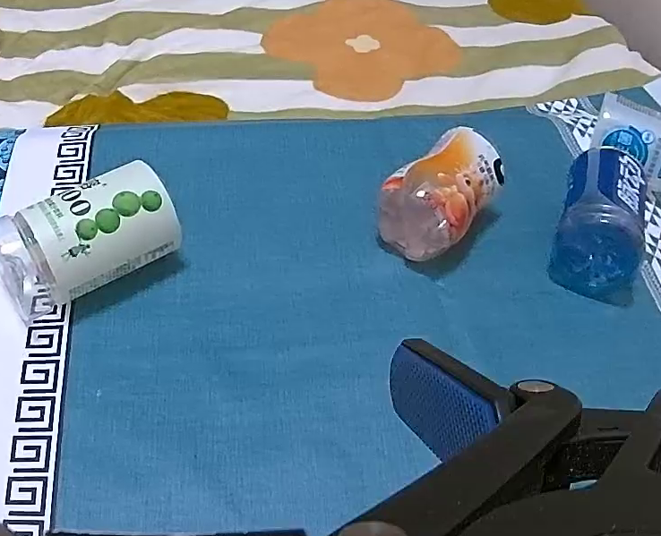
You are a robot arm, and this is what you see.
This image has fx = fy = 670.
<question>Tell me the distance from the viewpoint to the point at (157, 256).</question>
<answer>It's about 39.6 centimeters away.</answer>
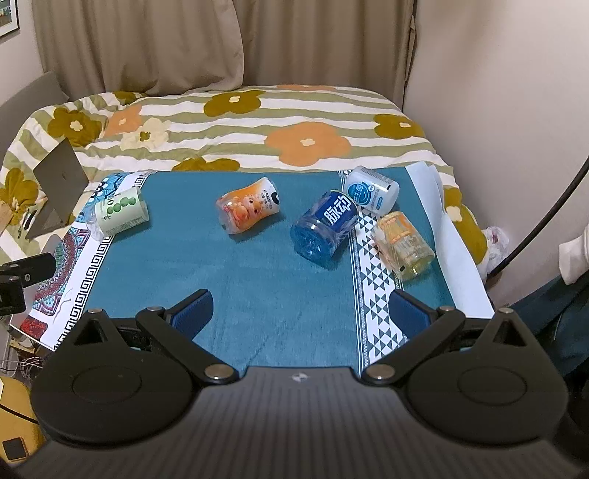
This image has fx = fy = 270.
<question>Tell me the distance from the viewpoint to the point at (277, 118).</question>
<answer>It's about 101.5 centimeters away.</answer>
